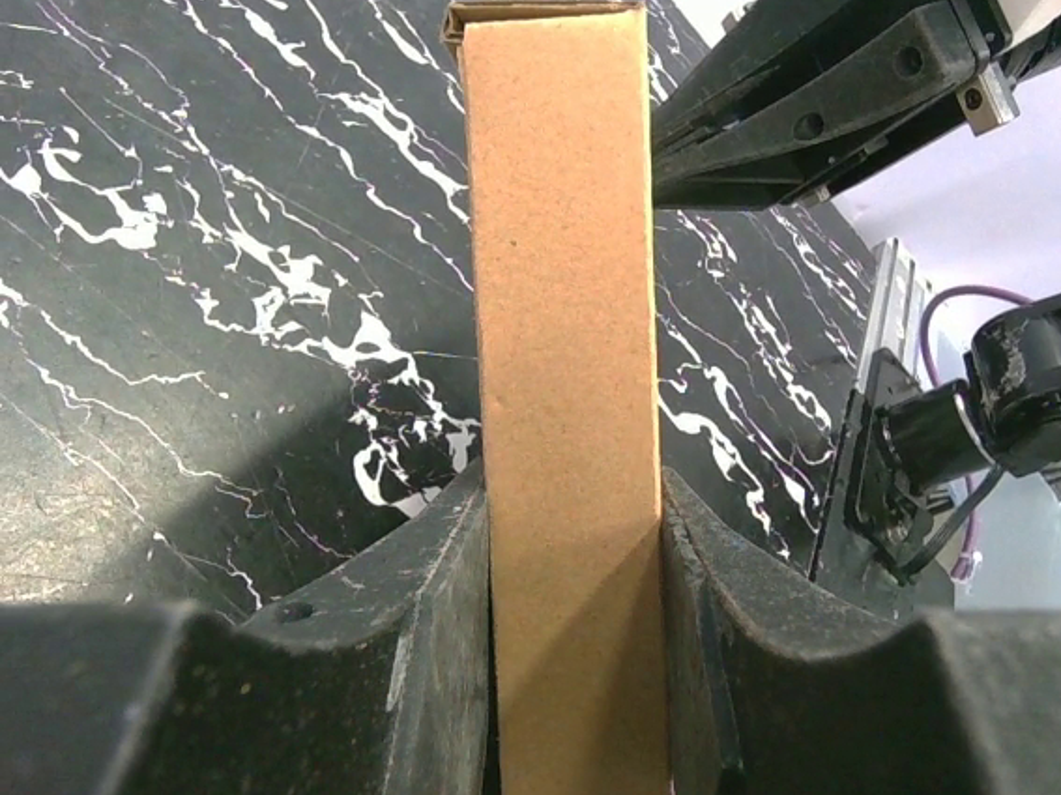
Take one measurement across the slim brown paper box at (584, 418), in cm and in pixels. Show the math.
True size ≈ 2.7 cm
Edge pixels: (483, 422), (655, 416)
Size in pixels = √((655 - 483)² + (422 - 416)²) = 172 px
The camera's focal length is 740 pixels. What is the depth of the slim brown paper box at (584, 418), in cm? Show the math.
Depth = focal length · true size / size in pixels = 740 · 2.7 / 172 = 11.6 cm
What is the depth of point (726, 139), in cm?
23.3
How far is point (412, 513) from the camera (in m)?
0.25
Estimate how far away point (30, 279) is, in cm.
20.4
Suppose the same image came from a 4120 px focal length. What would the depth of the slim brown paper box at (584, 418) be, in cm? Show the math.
Depth = focal length · true size / size in pixels = 4120 · 2.7 / 172 = 64.7 cm
